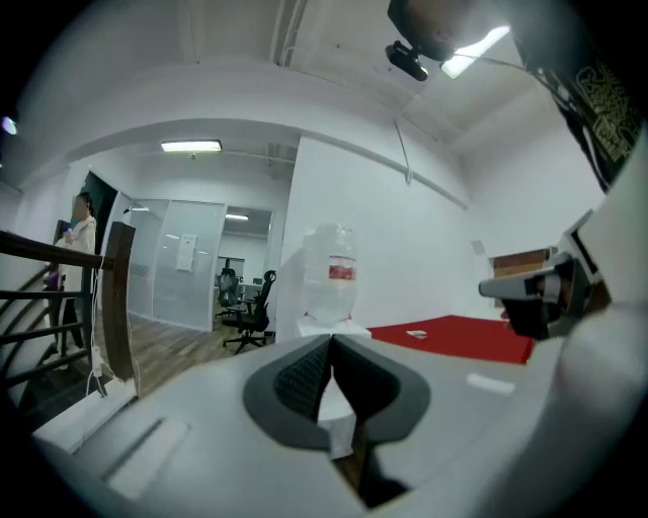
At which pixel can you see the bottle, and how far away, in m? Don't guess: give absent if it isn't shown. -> (330, 273), 0.6m
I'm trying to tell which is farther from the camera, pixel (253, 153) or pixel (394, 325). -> pixel (253, 153)
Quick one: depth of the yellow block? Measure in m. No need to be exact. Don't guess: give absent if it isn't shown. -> absent
